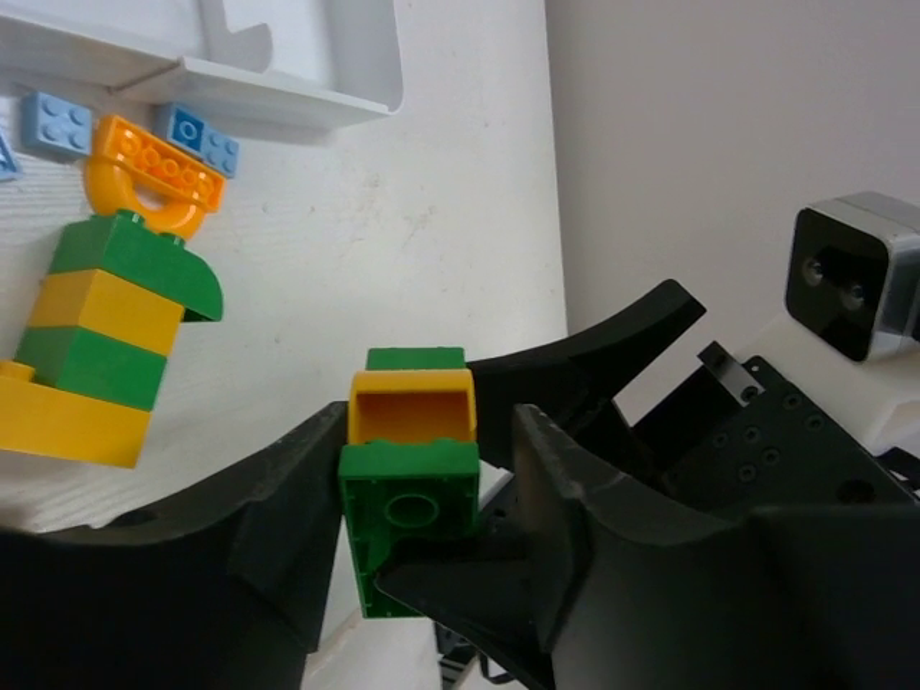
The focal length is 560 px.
Q: To get to the green brick at x=404, y=489, must the green lego at x=117, y=245 move right or left in the picture?
A: right
Q: With respect to the picture, does the green brick at x=404, y=489 head down or up to reach the green lego at x=117, y=245?
A: up
